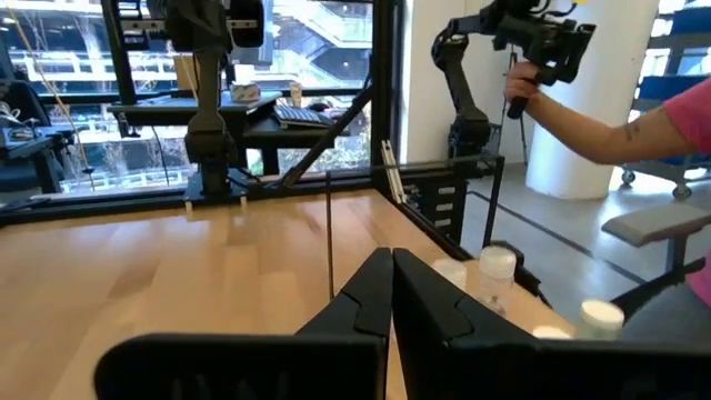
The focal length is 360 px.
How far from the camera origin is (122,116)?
1.149 m

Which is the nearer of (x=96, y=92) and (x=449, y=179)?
(x=449, y=179)

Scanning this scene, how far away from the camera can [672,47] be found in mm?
2522

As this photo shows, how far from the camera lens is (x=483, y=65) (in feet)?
11.326

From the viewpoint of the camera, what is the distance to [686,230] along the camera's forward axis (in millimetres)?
619

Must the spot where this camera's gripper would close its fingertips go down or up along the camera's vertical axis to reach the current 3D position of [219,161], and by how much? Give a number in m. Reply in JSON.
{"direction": "up", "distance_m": 0.105}

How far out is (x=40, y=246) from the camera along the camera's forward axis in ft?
1.929

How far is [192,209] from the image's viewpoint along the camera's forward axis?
2.404ft

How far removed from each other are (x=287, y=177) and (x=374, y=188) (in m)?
0.208

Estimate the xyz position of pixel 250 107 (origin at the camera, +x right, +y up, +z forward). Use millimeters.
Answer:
(-348, 310, 1154)

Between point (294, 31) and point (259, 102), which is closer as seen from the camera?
point (259, 102)

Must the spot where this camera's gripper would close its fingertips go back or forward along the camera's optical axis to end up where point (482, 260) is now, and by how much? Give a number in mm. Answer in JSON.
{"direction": "forward", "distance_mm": 236}

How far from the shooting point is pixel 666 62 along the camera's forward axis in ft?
8.675

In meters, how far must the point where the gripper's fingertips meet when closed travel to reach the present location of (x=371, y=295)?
0.037

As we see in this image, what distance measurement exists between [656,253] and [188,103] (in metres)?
2.606

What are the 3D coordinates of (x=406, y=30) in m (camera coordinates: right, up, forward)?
(0.368, 1.349, 2.791)

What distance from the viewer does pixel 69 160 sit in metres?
2.247

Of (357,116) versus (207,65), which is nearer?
(207,65)

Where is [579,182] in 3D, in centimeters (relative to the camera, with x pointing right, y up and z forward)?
(184.6, 17.5, 298.9)

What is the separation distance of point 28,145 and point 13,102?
2.055 ft

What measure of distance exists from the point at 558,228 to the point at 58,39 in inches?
144.60

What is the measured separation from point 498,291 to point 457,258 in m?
0.199

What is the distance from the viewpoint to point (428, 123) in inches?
121.47

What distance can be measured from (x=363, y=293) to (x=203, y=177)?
29.41 inches

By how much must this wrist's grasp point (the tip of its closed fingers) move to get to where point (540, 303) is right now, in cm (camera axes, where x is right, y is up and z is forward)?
(17.9, -8.5, 26.3)

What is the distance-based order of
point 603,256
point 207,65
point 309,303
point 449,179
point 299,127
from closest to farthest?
point 309,303
point 207,65
point 449,179
point 299,127
point 603,256

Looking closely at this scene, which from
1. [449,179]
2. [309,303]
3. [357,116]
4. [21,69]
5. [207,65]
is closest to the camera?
[309,303]
